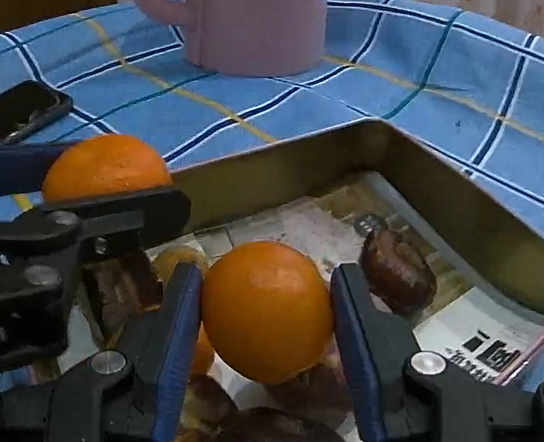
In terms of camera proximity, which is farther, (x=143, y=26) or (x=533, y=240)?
(x=143, y=26)

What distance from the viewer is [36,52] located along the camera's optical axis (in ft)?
1.19

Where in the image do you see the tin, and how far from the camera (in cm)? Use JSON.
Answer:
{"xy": [480, 198], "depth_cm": 19.9}

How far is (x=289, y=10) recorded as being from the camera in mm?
357

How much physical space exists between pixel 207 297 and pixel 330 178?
15.4cm

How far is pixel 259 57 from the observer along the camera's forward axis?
0.38 metres

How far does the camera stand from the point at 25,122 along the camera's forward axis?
0.30 m

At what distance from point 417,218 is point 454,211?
28 mm

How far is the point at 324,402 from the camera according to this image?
0.13 meters

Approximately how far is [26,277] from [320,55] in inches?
15.14

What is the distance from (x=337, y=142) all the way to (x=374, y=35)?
241mm

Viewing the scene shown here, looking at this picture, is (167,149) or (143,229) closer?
(143,229)

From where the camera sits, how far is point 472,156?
0.991ft

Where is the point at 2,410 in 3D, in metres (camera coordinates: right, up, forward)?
(-0.049, -0.037, 0.068)

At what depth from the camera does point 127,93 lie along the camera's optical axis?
13.57 inches

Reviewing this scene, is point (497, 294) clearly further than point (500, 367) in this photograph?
Yes

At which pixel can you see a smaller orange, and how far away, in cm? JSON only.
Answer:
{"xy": [267, 311], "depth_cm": 11.1}

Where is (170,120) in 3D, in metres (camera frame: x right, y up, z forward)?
(-0.073, 0.071, 0.314)

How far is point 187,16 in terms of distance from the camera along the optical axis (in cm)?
36.4
